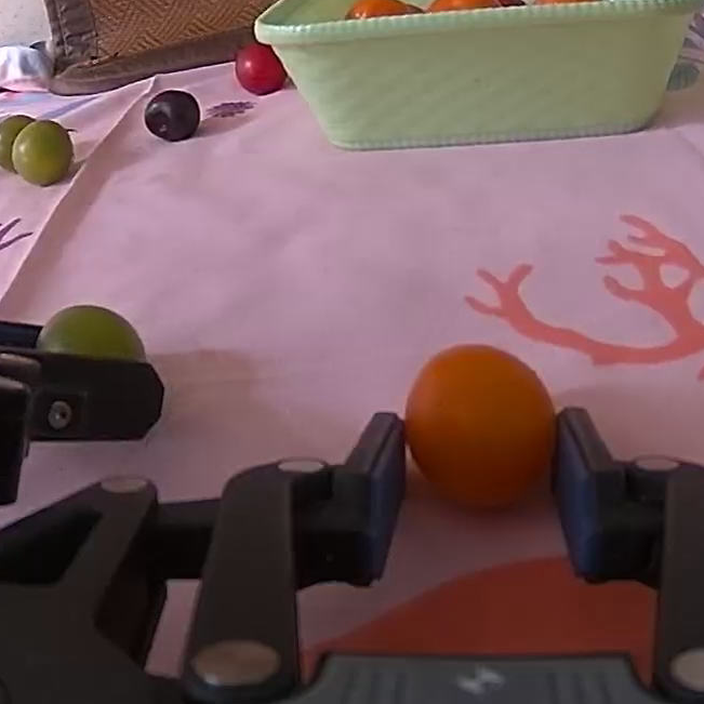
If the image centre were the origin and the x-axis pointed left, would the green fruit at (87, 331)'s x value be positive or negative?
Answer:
Positive.
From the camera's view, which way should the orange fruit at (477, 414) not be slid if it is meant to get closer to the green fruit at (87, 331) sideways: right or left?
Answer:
Right.
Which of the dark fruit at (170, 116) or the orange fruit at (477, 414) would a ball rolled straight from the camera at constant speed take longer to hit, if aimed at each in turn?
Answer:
The dark fruit.
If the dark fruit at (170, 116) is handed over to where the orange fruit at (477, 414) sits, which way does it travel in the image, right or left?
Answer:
Right.
